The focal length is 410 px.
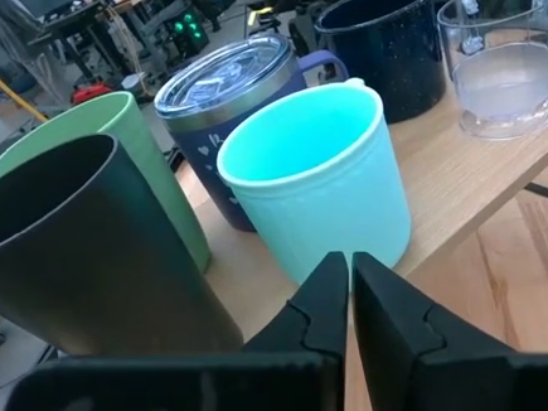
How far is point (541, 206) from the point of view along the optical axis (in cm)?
39.2

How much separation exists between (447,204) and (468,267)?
161 millimetres

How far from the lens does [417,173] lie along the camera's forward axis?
0.28 m

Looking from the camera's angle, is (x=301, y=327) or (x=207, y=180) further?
(x=207, y=180)

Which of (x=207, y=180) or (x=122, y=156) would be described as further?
(x=207, y=180)

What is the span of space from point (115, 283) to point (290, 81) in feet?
0.54

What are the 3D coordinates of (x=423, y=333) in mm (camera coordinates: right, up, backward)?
(24, -20, -62)

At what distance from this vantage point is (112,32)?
16.120 ft

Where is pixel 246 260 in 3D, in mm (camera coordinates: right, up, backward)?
(-18, -38, -286)

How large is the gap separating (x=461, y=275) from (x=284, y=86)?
250mm

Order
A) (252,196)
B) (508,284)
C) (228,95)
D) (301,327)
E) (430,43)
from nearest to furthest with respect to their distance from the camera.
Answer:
(301,327)
(252,196)
(228,95)
(430,43)
(508,284)

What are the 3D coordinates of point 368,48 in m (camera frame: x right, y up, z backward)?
(0.072, 0.119, -0.301)

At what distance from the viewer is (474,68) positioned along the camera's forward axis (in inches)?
9.89

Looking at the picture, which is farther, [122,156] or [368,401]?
[368,401]

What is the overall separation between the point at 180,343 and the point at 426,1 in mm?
281

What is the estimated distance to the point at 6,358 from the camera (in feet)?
6.83

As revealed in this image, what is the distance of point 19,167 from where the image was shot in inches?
7.44

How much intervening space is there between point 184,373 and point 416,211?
0.24 meters

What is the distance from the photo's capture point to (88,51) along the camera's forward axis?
4.93 m

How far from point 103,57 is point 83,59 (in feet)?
0.71

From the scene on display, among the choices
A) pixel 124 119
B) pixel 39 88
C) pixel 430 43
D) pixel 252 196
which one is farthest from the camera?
pixel 39 88

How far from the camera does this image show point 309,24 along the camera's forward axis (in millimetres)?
444

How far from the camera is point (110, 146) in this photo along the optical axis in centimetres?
17.8
